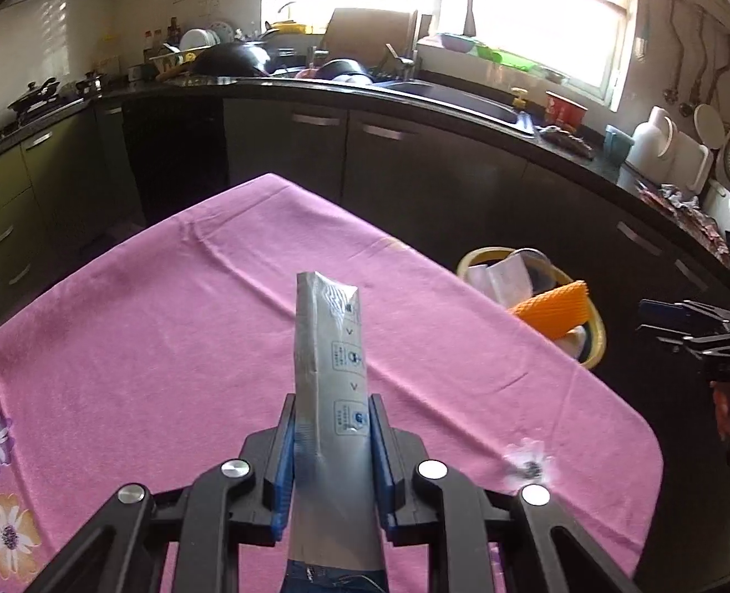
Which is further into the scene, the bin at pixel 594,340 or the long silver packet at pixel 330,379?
The bin

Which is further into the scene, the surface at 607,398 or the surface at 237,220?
The surface at 237,220

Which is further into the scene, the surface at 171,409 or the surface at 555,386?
The surface at 555,386

